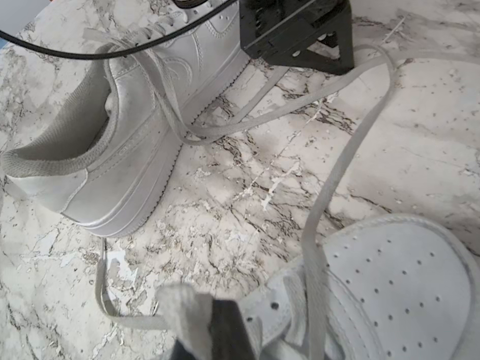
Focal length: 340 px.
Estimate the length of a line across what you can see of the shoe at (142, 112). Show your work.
Real span: about 10.3 cm
Opposite edges: (92, 63), (180, 149)
Apparent span = sqrt((180 - 92)^2 + (149 - 63)^2) = 123 px
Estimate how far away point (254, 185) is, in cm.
27.4
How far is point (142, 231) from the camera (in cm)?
29.5
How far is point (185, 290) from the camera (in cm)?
9.5
